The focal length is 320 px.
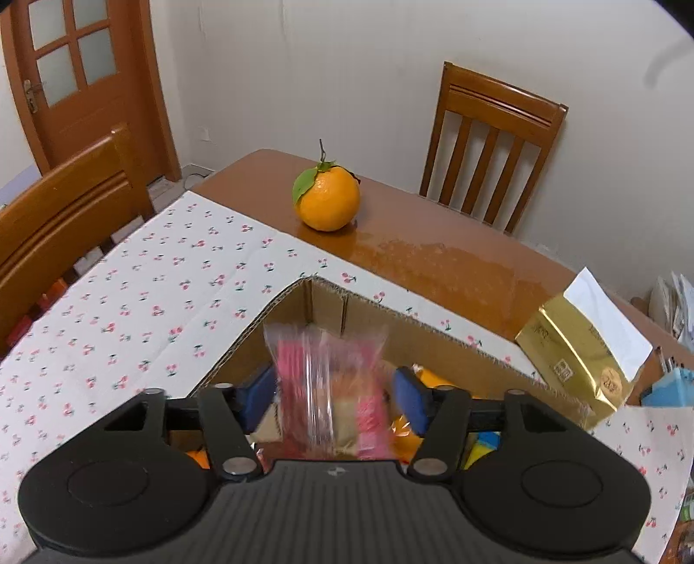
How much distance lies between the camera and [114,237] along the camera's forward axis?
430mm

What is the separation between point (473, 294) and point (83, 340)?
0.449m

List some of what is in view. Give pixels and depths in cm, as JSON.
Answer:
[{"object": "glossy brown table", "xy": [433, 256], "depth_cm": 37.8}, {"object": "pink snack", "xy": [332, 386], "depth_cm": 12.9}]

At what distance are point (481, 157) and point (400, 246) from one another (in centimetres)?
70.3

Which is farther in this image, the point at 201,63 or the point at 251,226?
the point at 201,63

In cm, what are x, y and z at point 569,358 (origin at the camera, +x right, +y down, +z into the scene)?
(21.1, 5.5, 23.5)

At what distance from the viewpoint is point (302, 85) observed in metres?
1.058

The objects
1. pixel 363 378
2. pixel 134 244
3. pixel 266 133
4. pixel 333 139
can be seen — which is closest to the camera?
pixel 363 378

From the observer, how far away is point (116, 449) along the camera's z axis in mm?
52

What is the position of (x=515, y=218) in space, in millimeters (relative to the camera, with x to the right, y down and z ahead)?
(568, -252, 898)

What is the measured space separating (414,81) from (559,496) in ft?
3.626

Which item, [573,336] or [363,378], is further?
[573,336]

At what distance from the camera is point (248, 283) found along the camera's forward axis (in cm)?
33.6

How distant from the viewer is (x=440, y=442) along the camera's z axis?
0.214 ft

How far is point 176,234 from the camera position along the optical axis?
384 millimetres

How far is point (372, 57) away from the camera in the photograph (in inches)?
33.42

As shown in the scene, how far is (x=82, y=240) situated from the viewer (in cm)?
37.7

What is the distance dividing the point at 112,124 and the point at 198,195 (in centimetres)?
155.4
